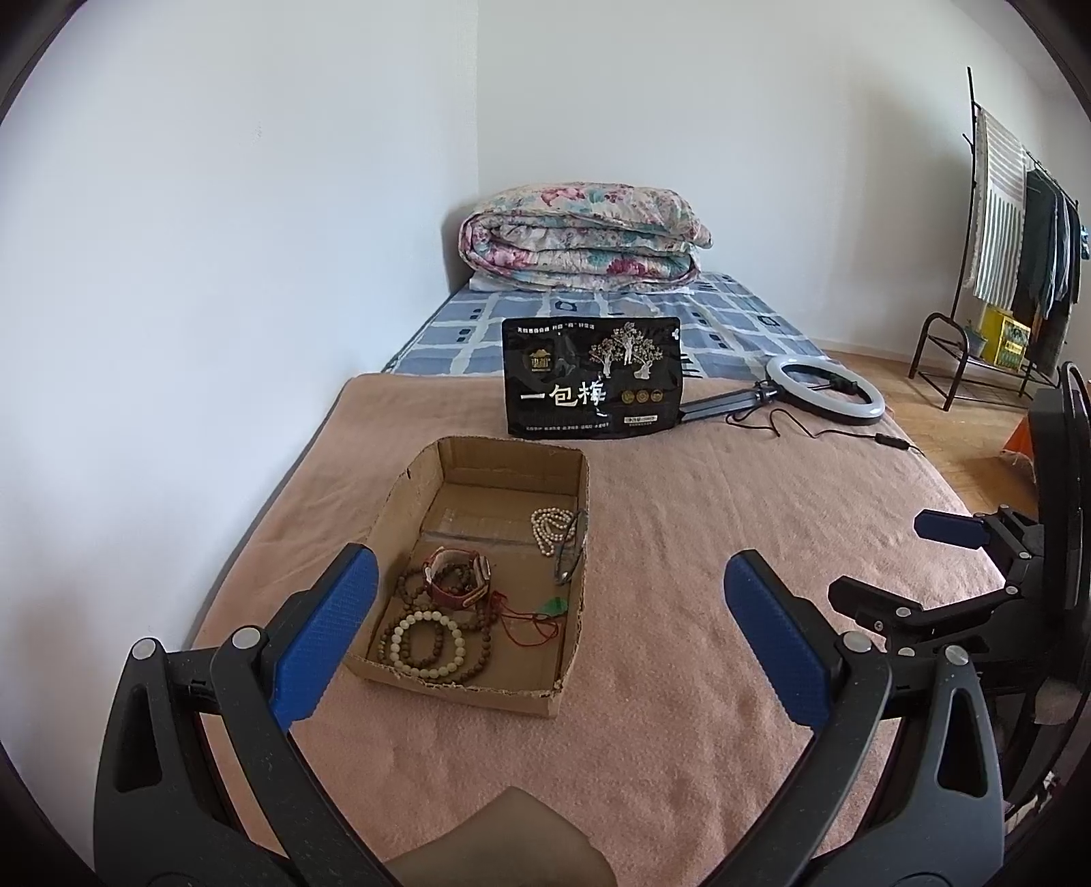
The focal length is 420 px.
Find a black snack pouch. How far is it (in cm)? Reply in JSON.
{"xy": [592, 384], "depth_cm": 53.4}
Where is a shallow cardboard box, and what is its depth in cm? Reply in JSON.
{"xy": [500, 697], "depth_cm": 22.1}
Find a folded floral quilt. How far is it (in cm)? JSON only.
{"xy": [584, 236], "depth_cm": 112.5}
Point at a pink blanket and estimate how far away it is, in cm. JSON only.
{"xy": [682, 717], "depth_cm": 24.5}
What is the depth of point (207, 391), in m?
0.340
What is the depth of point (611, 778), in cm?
21.0
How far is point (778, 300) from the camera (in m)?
1.633
